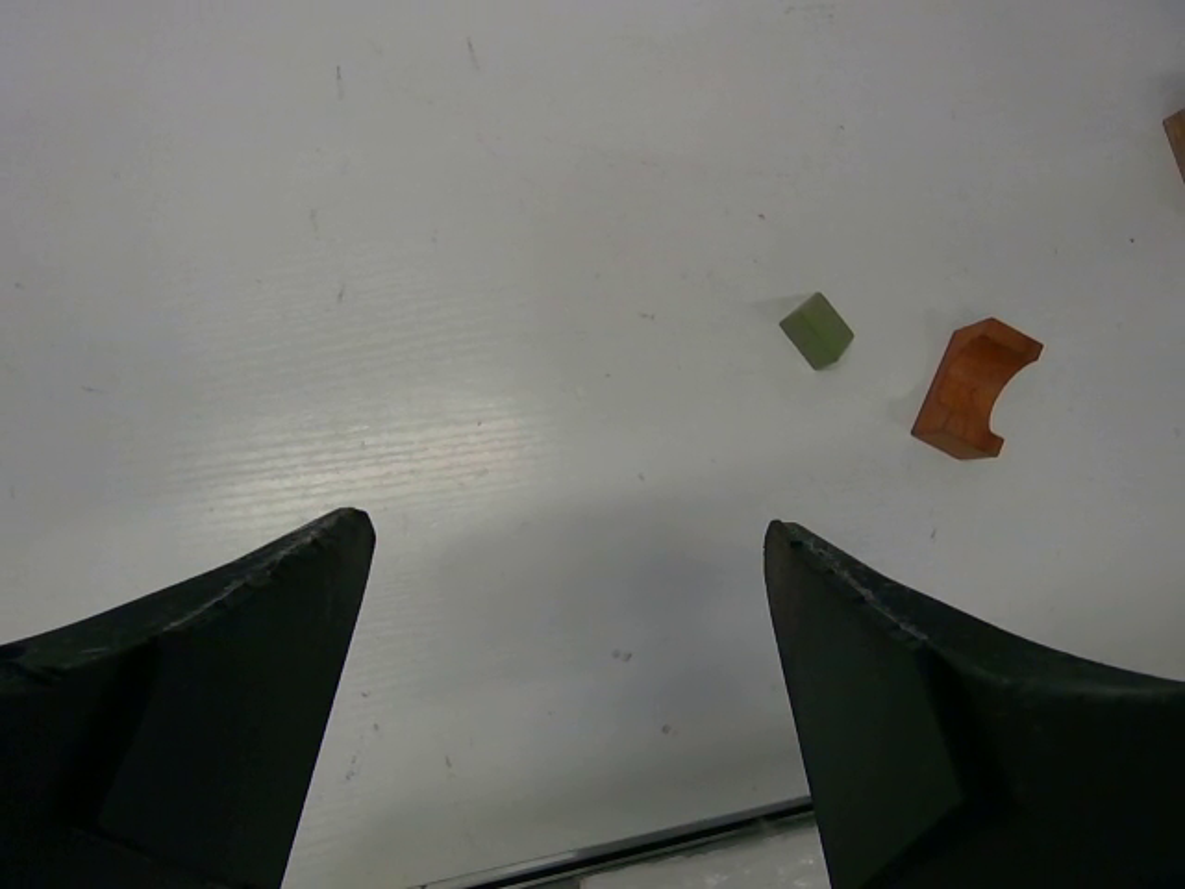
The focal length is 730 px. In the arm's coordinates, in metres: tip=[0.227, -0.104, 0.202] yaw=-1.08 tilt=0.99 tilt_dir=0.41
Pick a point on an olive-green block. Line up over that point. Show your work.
Olive-green block: pixel (817, 328)
Where the gripper would land: (530, 529)
Offset right in the image ≈ 0.136 m
Offset up in the image ≈ 0.097 m
Image right, in the arm's axes = (cos(yaw), sin(yaw)) = (cos(-1.08), sin(-1.08)) = (0.471, -0.882)
Image up, in the arm's axes = (-sin(yaw), cos(yaw)) = (0.882, 0.471)
Move = offset right · image right + offset up · image up = 0.136 · (0.471, -0.882) + 0.097 · (0.882, 0.471) = (0.150, -0.074) m
Goal = tip + move = (0.227, -0.104) + (0.150, -0.074) = (0.377, -0.178) m
Length of the move = √(0.150² + (-0.074)²) = 0.167 m
Lined up before moving (within 0.02 m)? 0.167 ≥ 0.02, so no
